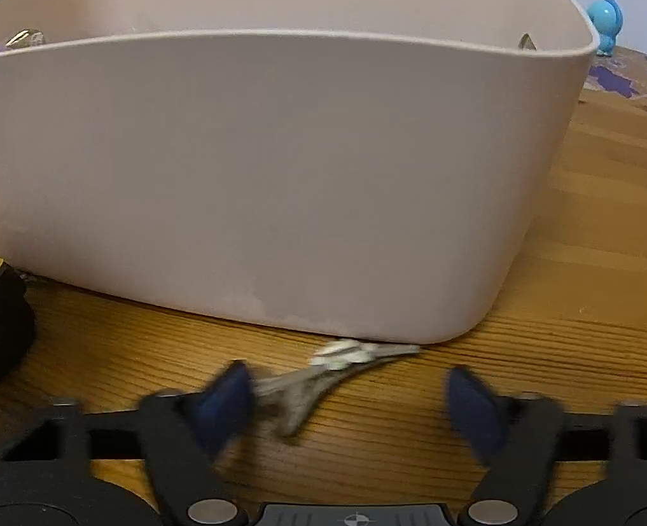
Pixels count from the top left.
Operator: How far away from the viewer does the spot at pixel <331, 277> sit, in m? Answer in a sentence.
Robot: Relative to the camera, the spot at pixel <331, 277> sits at a depth of 0.144 m.
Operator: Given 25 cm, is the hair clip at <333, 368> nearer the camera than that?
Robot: Yep.
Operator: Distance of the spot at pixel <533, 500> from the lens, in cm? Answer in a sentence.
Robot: The camera sees the spot at pixel <533, 500> at a depth of 5.8 cm.
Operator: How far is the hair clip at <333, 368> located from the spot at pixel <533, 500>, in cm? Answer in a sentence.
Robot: The vector from the hair clip at <333, 368> to the spot at pixel <533, 500> has a length of 11.3 cm.
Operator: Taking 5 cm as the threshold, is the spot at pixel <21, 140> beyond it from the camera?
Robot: Yep.
